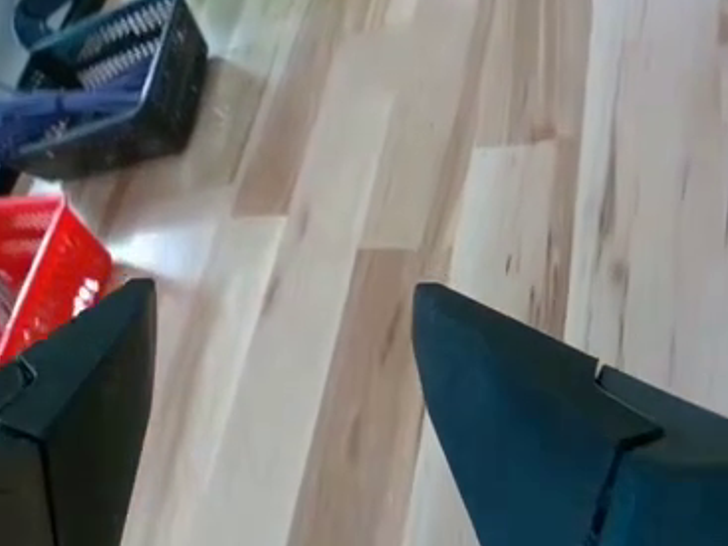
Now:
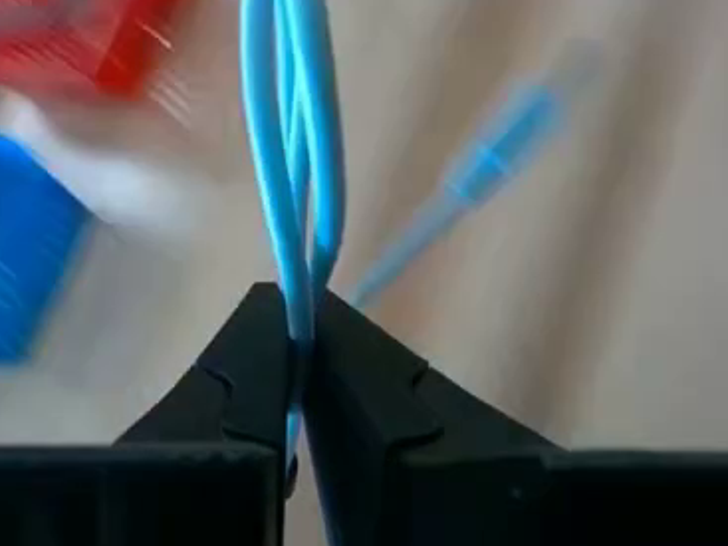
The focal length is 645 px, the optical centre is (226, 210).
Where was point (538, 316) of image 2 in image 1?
out of view
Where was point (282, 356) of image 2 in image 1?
on the gripper
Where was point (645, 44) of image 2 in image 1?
hidden
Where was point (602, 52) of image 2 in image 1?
hidden
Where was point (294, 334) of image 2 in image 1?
on the gripper
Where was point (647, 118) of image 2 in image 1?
hidden
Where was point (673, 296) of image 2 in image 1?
out of view
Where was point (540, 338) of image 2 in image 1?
out of view
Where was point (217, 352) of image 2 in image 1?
on the gripper
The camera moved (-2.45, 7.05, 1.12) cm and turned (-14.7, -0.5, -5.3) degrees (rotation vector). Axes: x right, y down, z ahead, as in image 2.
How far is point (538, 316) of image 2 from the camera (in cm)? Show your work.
In image 1: out of view, so can't triangulate
Depth by eye ≈ 19.6 cm
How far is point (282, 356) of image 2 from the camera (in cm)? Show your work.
In image 1: it moves with the camera, so can't triangulate
Depth by eye ≈ 7.8 cm
